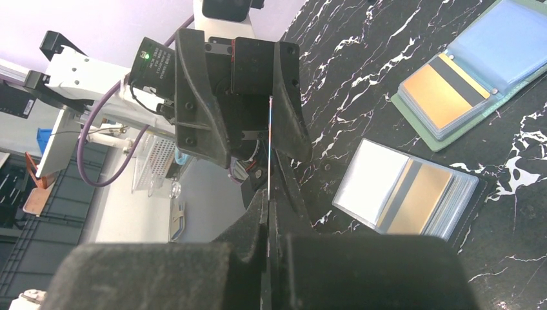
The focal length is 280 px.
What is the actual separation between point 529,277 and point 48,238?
8.500ft

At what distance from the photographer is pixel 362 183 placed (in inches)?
13.60

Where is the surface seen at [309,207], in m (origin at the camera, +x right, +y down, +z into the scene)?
(0.056, 0.079, 0.448)

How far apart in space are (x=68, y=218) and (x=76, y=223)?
75mm

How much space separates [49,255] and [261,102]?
2378 mm

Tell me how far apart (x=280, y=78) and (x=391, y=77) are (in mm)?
221

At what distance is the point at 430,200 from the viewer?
27.4 centimetres

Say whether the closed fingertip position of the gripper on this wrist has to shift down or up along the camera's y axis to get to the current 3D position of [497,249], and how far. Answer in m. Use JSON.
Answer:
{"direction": "down", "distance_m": 0.060}

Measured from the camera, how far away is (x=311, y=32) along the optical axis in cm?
61.4

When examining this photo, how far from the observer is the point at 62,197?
2246 millimetres

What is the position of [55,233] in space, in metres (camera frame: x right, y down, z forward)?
(-1.611, 0.556, 2.035)

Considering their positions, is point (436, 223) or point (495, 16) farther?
point (495, 16)

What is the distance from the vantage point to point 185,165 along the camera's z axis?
107.2cm

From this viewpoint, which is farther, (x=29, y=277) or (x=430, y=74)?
(x=29, y=277)

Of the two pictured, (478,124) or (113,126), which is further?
(113,126)

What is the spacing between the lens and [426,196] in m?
0.279

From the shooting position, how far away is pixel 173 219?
927 millimetres

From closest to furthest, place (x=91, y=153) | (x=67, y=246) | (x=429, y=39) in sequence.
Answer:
(x=429, y=39), (x=67, y=246), (x=91, y=153)

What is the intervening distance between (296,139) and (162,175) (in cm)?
104.3

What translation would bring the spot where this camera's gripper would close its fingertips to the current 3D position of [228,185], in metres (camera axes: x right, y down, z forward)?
(-0.113, 0.051, 0.558)

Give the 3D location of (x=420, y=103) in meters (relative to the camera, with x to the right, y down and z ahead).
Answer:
(0.170, -0.064, 0.323)

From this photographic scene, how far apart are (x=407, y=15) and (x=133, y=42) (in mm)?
664

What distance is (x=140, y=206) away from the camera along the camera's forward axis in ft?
8.019

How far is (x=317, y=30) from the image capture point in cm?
59.3

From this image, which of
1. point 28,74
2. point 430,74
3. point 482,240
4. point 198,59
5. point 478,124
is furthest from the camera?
point 28,74

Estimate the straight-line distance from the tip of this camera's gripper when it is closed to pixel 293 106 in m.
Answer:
0.107

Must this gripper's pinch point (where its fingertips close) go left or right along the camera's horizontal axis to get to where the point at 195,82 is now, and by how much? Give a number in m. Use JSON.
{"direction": "left", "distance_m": 0.056}
